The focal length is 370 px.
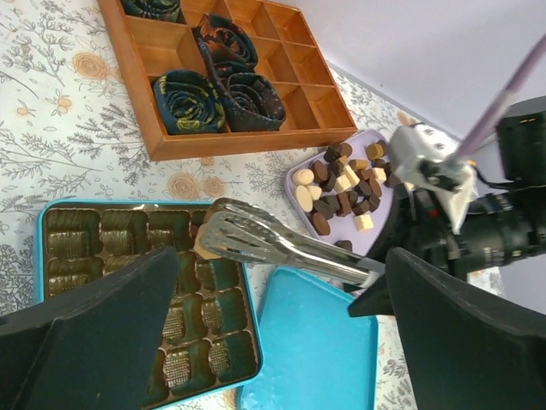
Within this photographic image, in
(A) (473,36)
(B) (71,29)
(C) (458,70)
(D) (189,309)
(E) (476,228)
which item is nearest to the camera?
(E) (476,228)

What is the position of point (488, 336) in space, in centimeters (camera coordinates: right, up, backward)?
(4.4, -2.7, -7.4)

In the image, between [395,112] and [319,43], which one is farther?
[395,112]

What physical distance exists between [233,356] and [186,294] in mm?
75

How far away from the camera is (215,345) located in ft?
1.15

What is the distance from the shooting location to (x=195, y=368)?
0.33 m

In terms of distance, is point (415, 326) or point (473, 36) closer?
point (415, 326)

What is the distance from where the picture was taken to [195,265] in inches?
14.67

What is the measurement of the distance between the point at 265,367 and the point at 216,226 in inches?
8.42

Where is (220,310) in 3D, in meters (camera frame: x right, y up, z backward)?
(-0.052, -0.104, -0.366)

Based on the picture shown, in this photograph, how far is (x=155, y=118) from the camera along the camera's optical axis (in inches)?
16.15

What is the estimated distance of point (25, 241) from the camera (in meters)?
0.34

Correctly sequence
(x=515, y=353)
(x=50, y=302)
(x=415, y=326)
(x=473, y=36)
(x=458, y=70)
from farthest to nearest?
(x=458, y=70) → (x=473, y=36) → (x=415, y=326) → (x=50, y=302) → (x=515, y=353)

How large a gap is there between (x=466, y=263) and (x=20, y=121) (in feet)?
1.42

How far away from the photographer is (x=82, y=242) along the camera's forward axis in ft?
1.07

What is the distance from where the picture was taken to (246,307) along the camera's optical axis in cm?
37.3

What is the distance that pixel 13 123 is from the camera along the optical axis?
1.227 ft

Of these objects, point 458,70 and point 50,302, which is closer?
point 50,302

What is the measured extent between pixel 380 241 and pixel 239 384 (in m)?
0.18

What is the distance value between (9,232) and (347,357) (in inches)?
15.77

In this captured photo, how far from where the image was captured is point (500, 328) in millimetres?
70

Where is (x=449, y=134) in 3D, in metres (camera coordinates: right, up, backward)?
(0.474, 0.189, -0.970)

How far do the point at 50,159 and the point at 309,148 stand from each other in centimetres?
36.7
